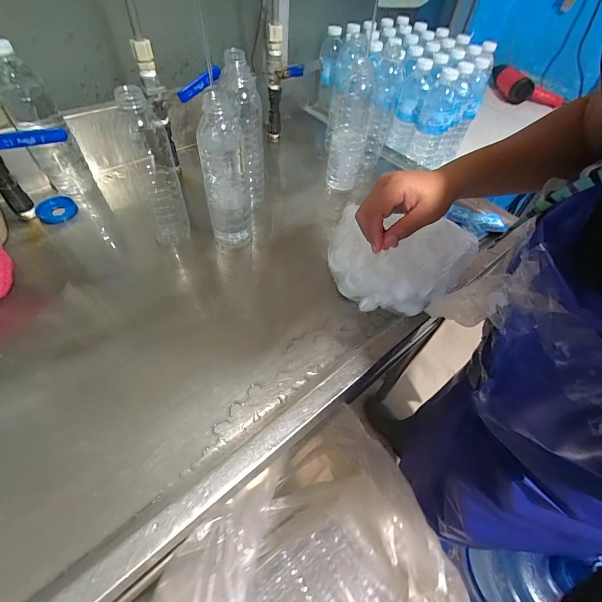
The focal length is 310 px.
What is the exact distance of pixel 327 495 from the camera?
54.3 cm

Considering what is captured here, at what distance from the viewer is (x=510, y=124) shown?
3.800 feet

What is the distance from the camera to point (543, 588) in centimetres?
65.2

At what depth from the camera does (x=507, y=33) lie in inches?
43.76

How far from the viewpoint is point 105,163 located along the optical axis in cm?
59.6

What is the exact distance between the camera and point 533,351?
0.260 meters

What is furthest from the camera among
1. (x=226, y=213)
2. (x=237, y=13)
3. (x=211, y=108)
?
(x=237, y=13)

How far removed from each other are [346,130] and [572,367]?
0.502 m

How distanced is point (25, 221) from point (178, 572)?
0.549 meters

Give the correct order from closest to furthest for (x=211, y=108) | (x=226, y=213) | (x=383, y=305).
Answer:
(x=211, y=108), (x=383, y=305), (x=226, y=213)

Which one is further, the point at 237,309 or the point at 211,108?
the point at 237,309

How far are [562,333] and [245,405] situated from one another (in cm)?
29.9

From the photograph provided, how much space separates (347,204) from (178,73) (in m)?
0.466

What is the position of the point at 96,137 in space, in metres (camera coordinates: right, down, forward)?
(-0.362, -0.289, 0.557)

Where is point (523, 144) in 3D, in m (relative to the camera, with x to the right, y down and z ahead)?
(0.257, -0.181, 0.363)

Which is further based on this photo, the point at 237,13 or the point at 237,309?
the point at 237,13

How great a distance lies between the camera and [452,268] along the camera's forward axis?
413 mm

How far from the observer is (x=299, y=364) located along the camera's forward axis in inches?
15.43

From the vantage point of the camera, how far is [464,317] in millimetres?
295

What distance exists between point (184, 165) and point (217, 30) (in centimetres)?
26.7

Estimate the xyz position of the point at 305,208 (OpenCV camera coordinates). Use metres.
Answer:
(0.009, -0.173, 0.588)

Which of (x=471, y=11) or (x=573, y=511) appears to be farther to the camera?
(x=471, y=11)

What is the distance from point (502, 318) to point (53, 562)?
44.3 centimetres
